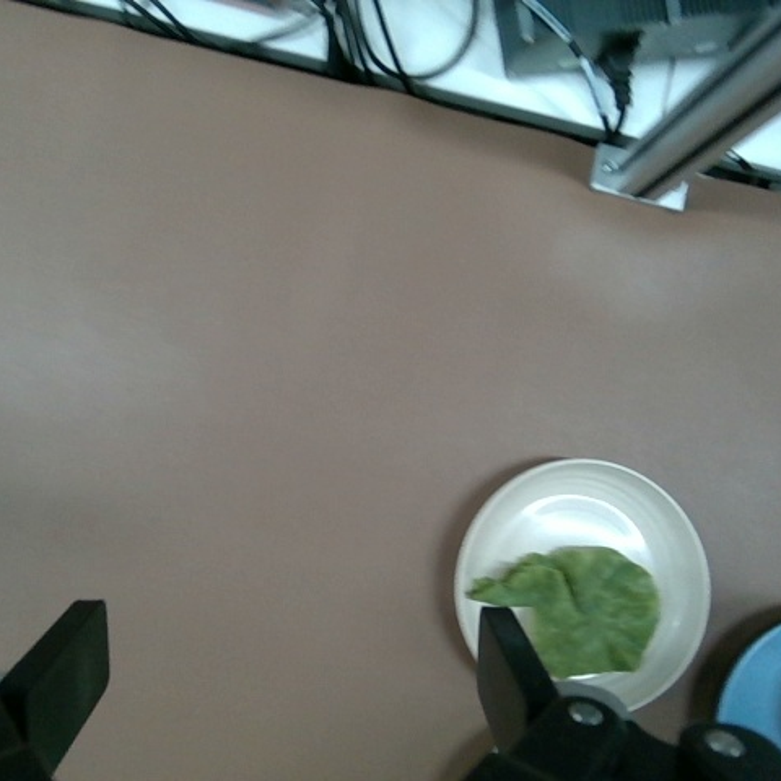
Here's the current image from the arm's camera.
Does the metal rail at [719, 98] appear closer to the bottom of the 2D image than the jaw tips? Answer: nope
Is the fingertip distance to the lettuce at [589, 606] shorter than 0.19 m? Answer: nope
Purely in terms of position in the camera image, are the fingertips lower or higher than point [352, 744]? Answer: higher
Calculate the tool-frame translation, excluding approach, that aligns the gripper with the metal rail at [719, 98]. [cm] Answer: 24 right, 22 up
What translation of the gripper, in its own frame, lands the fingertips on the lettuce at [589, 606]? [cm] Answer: 21 right, 13 down, 31 forward
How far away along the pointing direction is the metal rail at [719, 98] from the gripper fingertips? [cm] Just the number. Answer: 23
